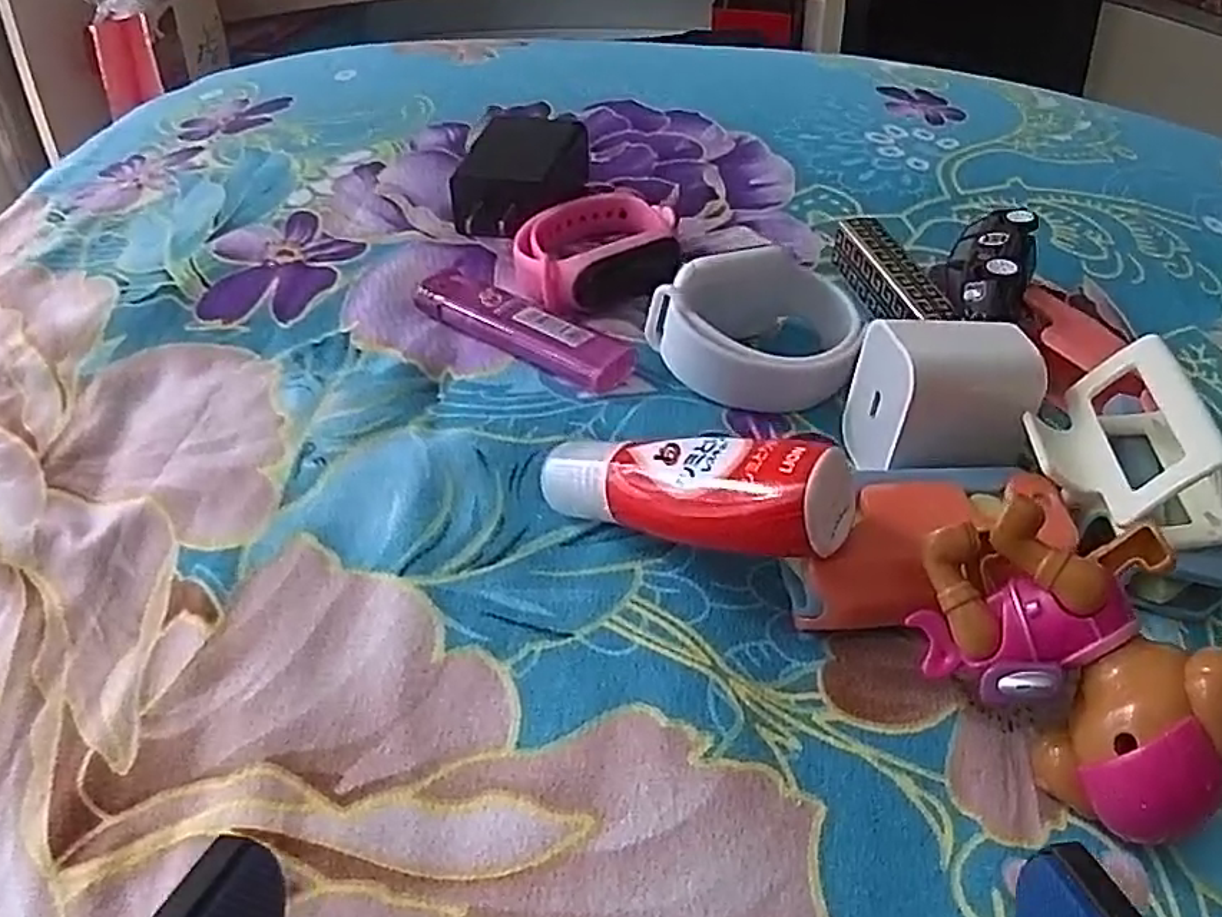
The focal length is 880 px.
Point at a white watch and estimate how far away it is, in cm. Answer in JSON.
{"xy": [734, 297], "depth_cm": 24.6}
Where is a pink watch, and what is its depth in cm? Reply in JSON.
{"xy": [629, 264], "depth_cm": 27.1}
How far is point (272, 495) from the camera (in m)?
0.22
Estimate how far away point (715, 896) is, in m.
0.16
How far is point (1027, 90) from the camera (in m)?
0.40
